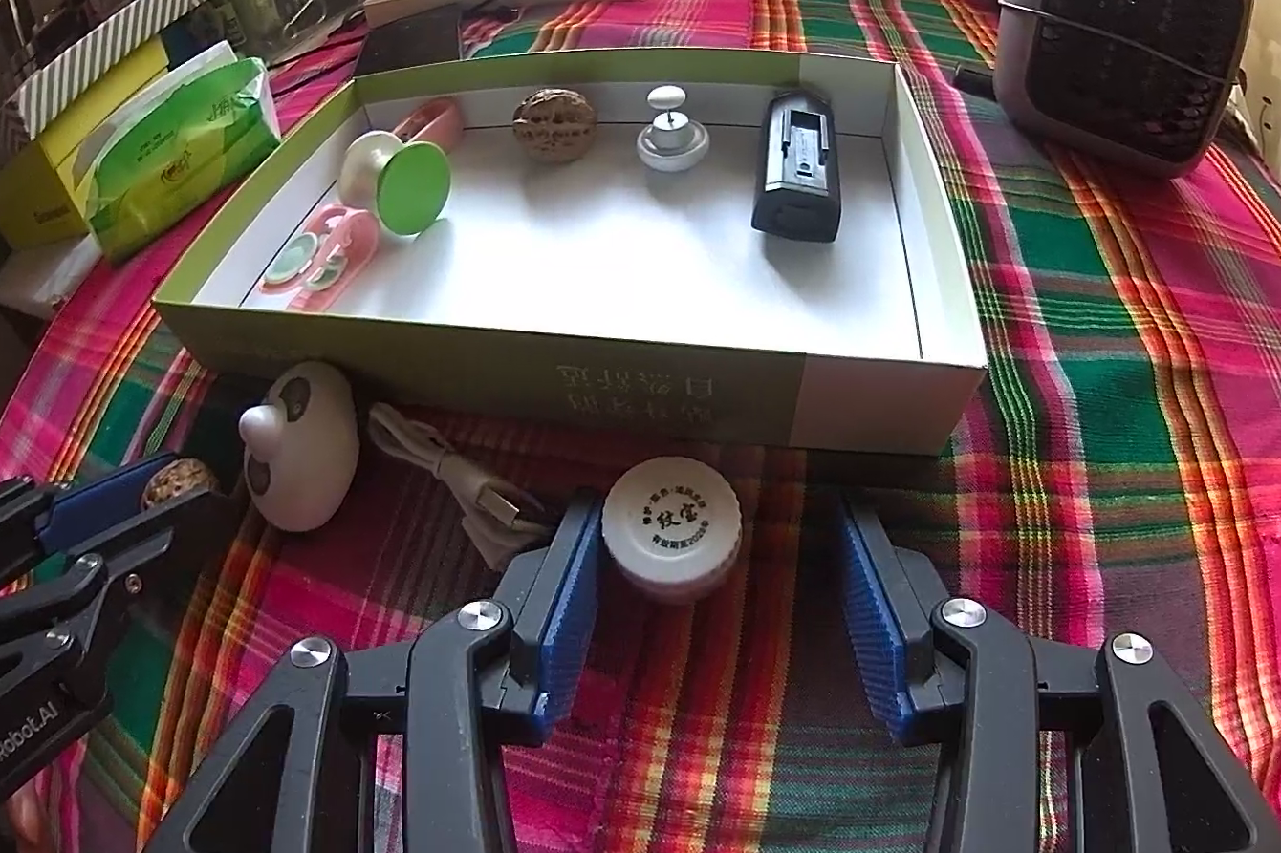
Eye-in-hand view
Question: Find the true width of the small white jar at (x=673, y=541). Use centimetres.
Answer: 2.6 centimetres

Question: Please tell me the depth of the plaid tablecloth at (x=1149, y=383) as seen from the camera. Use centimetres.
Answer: 14.6 centimetres

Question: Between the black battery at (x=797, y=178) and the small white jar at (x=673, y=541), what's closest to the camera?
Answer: the small white jar

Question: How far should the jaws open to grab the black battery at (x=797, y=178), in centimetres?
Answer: 2.4 centimetres

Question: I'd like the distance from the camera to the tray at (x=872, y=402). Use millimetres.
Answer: 119 millimetres

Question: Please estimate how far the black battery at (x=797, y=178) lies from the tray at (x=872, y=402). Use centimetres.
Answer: 8.2 centimetres

